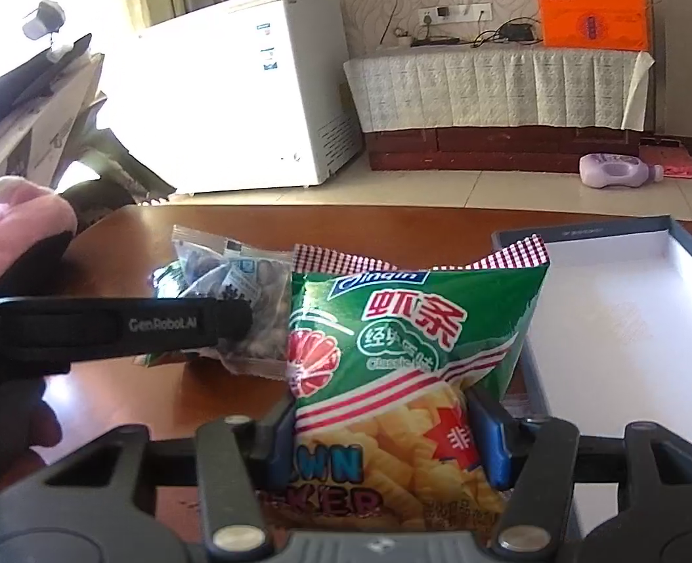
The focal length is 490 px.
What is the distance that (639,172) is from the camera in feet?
5.11

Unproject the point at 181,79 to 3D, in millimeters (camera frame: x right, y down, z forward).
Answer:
(-786, -941, 2063)

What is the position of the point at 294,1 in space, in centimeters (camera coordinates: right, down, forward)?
(-23.0, -114.3, 176.0)

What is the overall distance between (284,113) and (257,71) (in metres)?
0.22

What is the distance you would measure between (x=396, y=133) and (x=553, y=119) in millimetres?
692

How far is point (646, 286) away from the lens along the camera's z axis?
0.36 metres

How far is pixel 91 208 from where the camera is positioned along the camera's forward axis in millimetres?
1349

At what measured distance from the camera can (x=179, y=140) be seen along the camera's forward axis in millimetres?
2270

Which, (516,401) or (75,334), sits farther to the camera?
(516,401)

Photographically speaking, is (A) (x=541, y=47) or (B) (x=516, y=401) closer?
(B) (x=516, y=401)

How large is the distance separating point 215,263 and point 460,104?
184.0cm

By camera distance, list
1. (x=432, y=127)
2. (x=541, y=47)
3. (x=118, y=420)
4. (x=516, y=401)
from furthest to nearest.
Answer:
1. (x=432, y=127)
2. (x=541, y=47)
3. (x=118, y=420)
4. (x=516, y=401)

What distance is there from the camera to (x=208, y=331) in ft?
0.59

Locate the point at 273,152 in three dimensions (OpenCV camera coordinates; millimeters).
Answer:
(-328, -574, 2108)

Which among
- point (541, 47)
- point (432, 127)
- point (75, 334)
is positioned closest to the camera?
point (75, 334)

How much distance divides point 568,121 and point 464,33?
0.75 m

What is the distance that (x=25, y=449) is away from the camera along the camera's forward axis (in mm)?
150

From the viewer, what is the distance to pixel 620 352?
303 millimetres

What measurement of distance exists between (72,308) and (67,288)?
1.807 ft

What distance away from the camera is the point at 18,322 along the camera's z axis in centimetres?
12.5

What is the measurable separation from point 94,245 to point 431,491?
76.4cm

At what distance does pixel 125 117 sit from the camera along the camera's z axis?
2315mm

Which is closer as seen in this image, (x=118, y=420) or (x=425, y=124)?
(x=118, y=420)
